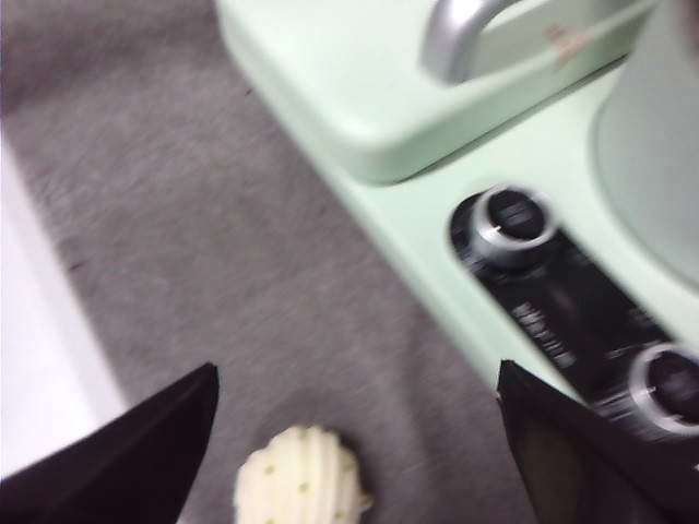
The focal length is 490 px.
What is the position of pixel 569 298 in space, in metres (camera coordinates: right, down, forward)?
(0.089, 0.016, 0.208)

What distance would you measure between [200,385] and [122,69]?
1.048 feet

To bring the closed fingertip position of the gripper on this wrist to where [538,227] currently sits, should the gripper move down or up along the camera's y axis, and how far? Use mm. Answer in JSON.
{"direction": "up", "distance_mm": 43}

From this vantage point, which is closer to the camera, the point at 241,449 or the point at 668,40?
the point at 668,40

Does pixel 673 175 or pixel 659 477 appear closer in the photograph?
pixel 659 477

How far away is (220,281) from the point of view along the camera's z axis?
275 millimetres

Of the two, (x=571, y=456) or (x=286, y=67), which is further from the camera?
(x=286, y=67)

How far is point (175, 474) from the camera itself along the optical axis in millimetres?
99

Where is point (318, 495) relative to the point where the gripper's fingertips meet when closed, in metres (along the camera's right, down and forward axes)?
(-0.017, 0.065, 0.077)

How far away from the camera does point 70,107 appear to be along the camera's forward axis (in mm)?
335

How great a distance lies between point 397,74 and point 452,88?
26mm

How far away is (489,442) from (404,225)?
11.2 centimetres

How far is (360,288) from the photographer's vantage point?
0.272 meters

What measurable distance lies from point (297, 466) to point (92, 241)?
0.594 ft

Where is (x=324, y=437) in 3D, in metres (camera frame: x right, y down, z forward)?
(-0.015, 0.080, 0.222)

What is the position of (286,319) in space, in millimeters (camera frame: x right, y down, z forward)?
(-38, 32, 265)

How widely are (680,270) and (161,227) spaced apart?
0.266 m

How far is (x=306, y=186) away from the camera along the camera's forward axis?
30.3cm

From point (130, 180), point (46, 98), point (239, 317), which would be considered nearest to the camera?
point (239, 317)

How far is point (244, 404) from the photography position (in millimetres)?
246

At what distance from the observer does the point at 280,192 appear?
30.1 cm

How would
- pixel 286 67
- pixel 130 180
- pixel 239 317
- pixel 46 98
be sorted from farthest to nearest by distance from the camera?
pixel 46 98 > pixel 130 180 > pixel 239 317 > pixel 286 67

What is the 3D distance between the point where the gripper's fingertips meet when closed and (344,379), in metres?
0.131

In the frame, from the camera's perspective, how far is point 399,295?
270 millimetres

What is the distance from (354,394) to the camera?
247 mm

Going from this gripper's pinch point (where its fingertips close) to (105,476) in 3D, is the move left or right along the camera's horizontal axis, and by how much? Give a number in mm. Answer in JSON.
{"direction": "left", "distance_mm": 40}

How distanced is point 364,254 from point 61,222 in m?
0.181
